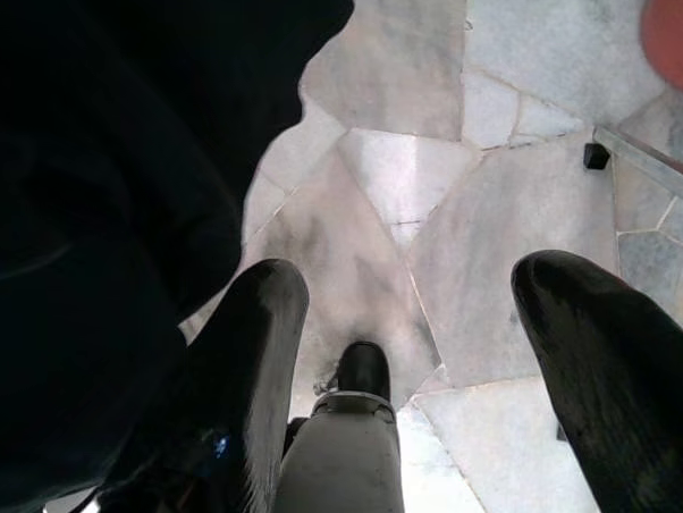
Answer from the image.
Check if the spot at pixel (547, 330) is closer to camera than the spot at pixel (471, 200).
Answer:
yes
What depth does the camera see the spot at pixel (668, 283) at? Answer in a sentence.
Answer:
That's 623 mm.
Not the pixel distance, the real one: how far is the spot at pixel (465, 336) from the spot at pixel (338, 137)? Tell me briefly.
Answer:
Close to 329 mm.
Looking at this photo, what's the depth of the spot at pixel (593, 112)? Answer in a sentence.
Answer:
It's 628 mm away.
